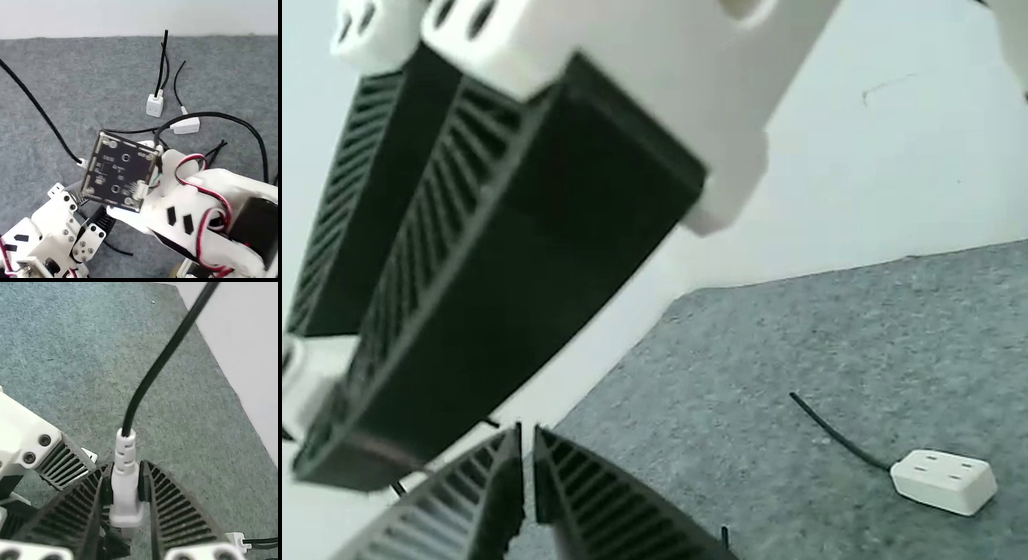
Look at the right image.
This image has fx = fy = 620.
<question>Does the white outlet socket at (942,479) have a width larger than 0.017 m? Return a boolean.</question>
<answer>true</answer>
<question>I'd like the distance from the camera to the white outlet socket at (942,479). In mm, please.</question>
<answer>365 mm from the camera.</answer>
